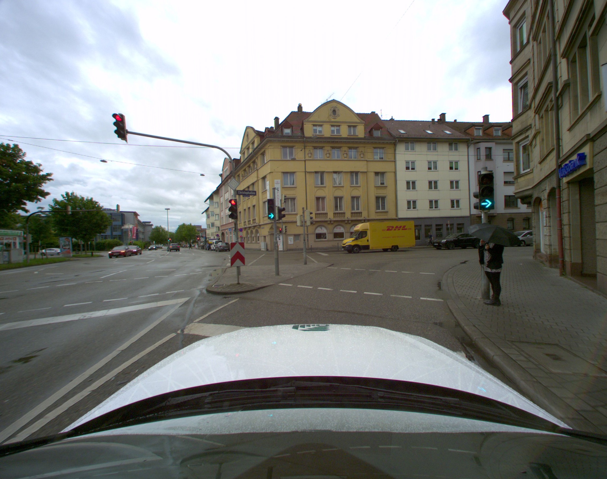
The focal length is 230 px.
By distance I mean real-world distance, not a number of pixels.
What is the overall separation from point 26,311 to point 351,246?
18784 millimetres

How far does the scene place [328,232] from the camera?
94.9 ft

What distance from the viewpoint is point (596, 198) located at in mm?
5144

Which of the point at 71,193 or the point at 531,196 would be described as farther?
the point at 71,193

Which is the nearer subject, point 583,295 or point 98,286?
point 583,295

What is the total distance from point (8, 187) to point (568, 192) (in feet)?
113

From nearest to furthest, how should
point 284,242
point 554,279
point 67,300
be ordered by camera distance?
point 67,300
point 554,279
point 284,242

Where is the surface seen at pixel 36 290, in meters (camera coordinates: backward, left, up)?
(-7.70, 9.20, -1.76)

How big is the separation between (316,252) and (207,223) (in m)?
53.2

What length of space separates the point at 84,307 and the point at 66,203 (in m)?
46.2

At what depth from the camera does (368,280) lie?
26.6ft

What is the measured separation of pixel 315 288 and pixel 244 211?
1289 inches

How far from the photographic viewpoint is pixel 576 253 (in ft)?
23.2

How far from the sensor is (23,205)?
1971 centimetres

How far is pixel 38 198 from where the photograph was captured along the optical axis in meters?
20.6

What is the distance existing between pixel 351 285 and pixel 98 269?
15.8 m

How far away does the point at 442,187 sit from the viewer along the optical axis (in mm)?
30643

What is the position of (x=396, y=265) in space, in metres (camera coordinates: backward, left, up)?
(-11.49, -4.50, -1.39)

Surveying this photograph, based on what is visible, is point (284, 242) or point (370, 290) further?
point (284, 242)

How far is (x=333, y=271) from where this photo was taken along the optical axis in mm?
10136

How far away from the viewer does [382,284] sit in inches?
289

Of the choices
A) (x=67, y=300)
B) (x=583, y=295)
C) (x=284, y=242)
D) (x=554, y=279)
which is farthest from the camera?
(x=284, y=242)

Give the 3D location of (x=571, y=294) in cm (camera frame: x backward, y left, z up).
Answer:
(-534, -620, -130)
